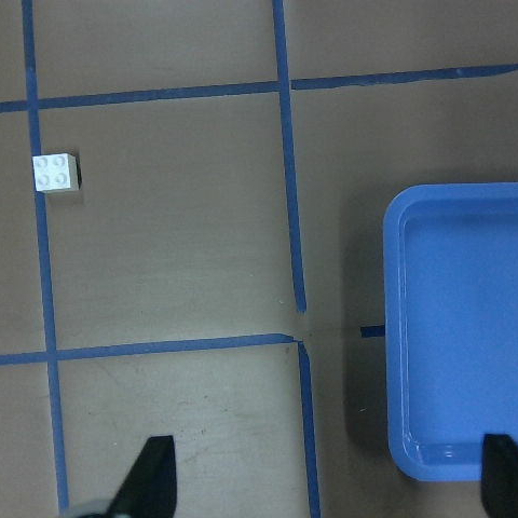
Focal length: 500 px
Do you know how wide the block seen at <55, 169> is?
38 millimetres
